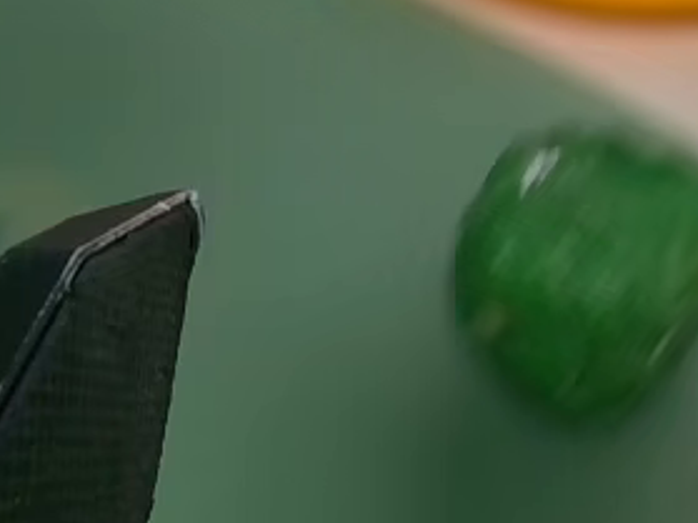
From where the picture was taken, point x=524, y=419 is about 20.4 cm away.
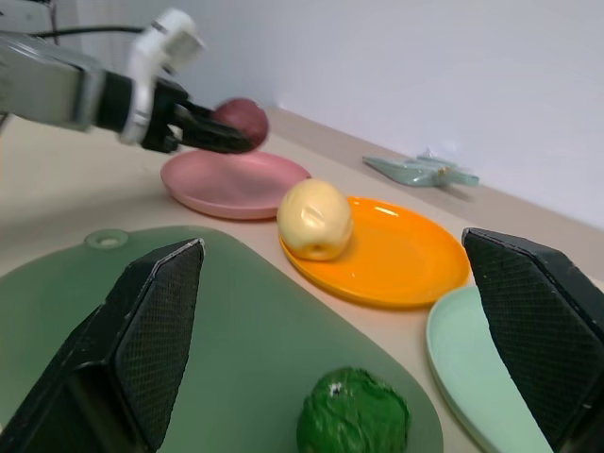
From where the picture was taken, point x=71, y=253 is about 31.5 cm away.
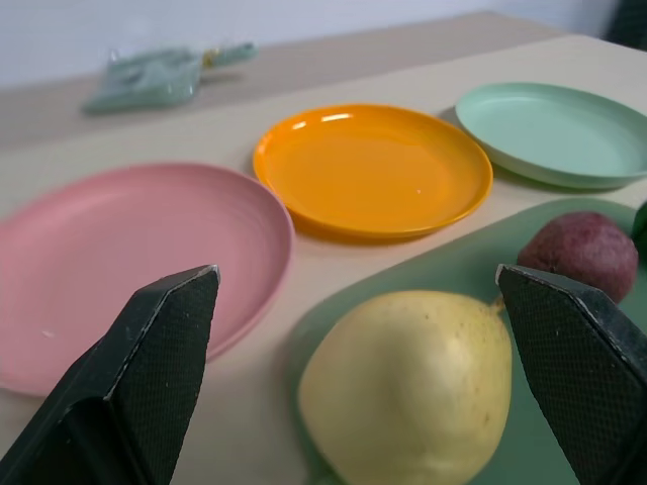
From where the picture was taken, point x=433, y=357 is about 13.1 cm away.
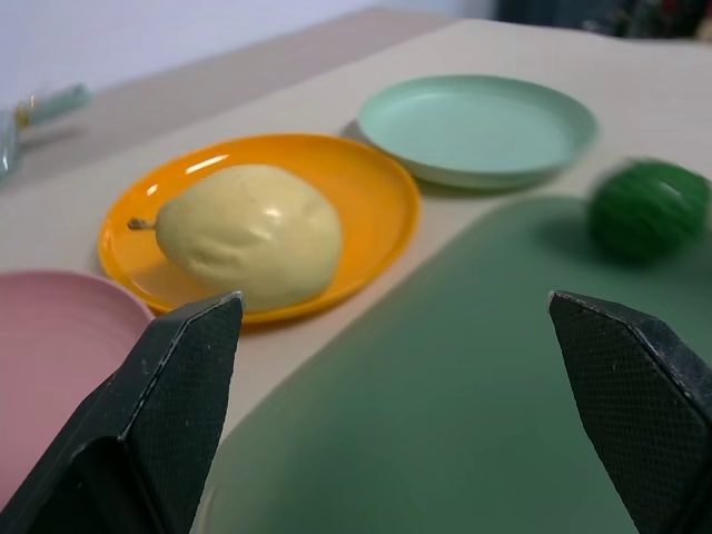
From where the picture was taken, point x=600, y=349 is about 8.1 cm away.
